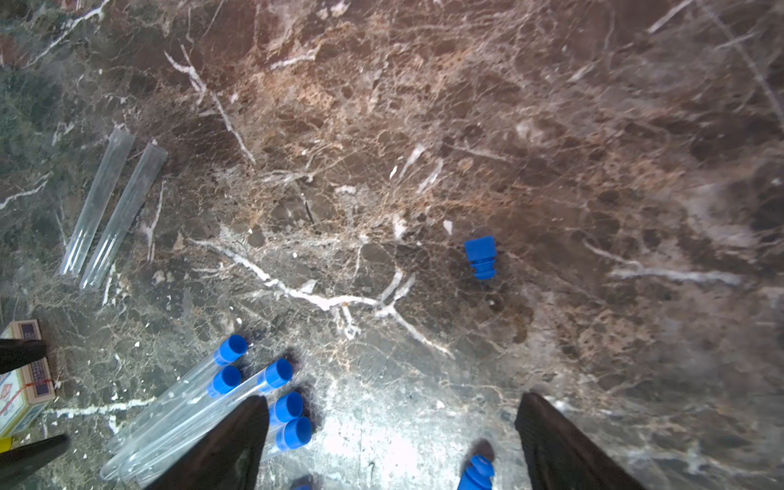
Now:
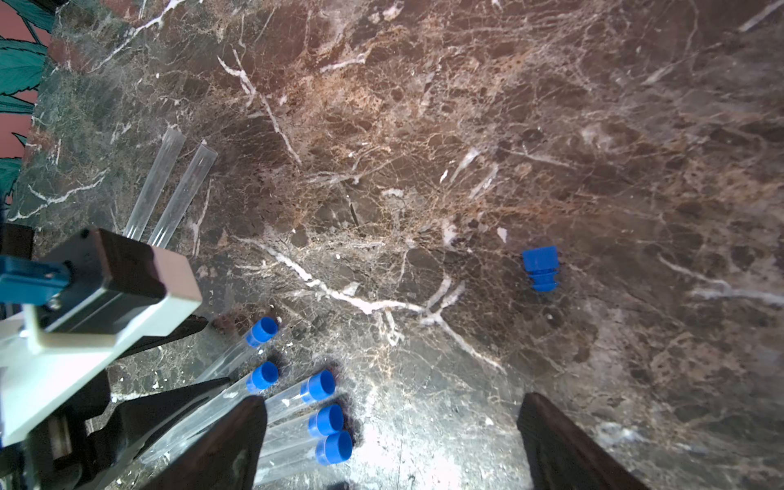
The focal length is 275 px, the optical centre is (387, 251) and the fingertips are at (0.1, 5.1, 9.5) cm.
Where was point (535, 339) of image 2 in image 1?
[479, 325]
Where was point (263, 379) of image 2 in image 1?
[224, 383]
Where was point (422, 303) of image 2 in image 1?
[376, 296]
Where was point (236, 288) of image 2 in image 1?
[194, 292]
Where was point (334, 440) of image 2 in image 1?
[293, 426]
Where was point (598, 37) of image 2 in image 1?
[529, 36]
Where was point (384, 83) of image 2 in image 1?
[334, 80]
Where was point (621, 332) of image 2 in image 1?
[553, 313]
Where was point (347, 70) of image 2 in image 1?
[297, 67]
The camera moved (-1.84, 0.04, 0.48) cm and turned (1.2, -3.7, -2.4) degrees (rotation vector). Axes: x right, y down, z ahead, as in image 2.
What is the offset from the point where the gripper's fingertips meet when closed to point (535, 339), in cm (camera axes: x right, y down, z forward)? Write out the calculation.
In image 1: (479, 325)
Lens distortion: small
Without the rotation = (479, 325) rotated by (-1.2, 3.7, 2.4) degrees = (496, 337)
Parallax in x = 496 - 535 = -39 px
Pixels from centre = 496 - 387 = 109 px
Depth = (focal length * move right - pixels from centre * move ahead) / parallax = (275 * (-1.84) - 109 * 0.48) / (-39) = (-506 - 52.32) / (-39) = -558.32 / (-39) = 14.3 cm
Right of the camera ≈ 7.7 cm
Down from the camera ≈ 4.3 cm
Offset = (right, down, depth) - fingertips = (7.7, 4.3, 14.3) - (0.1, 5.1, 9.5) = (7.6, -0.8, 4.8) cm
Between the fingers? no
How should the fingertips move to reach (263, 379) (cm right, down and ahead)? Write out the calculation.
In image 1: (224, 383)
Lens distortion: small
Without the rotation = (224, 383) rotated by (-1.2, 3.7, 2.4) degrees = (240, 379)
Parallax in x = 240 - 263 = -23 px
Pixels from centre = 240 - 387 = -147 px
Depth = (focal length * move right - pixels from centre * move ahead) / parallax = (275 * (-1.84) - (-147) * 0.48) / (-23) = (-506 - (-70.56)) / (-23) = -435.44 / (-23) = 18.9 cm
Right of the camera ≈ -8.6 cm
Down from the camera ≈ 8.2 cm
Offset = (right, down, depth) - fingertips = (-8.6, 8.2, 18.9) - (0.1, 5.1, 9.5) = (-8.7, 3.1, 9.4) cm
Between the fingers? no
